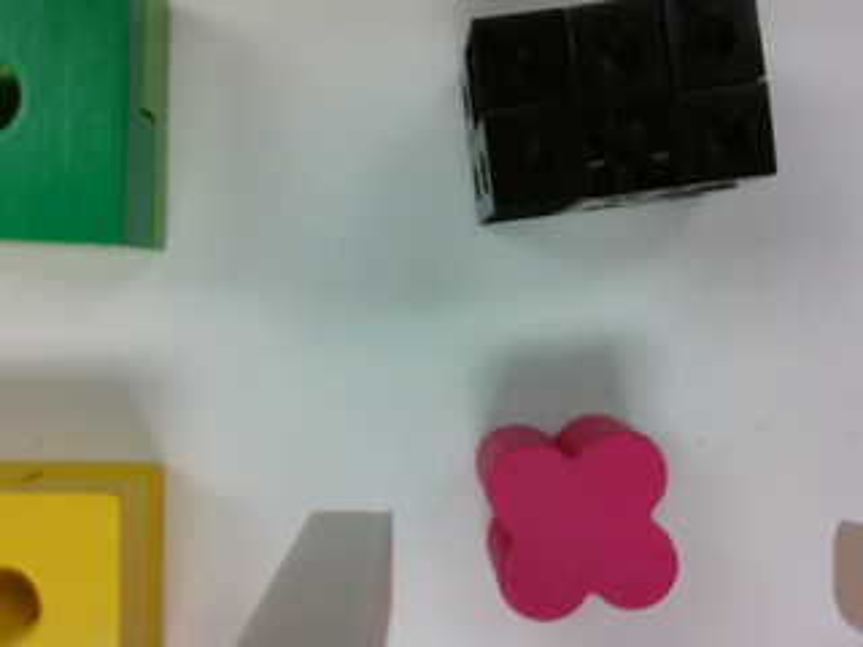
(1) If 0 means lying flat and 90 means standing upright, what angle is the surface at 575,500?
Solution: roughly 0°
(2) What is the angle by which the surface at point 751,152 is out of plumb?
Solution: roughly 88°
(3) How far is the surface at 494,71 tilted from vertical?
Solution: roughly 86°
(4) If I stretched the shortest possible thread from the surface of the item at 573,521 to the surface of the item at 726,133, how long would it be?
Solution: roughly 0.053 meters
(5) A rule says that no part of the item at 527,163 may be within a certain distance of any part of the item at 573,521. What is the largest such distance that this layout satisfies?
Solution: roughly 0.048 meters
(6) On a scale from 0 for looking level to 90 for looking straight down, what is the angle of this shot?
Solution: roughly 87°
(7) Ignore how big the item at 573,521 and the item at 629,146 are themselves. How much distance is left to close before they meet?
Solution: roughly 0.051 meters
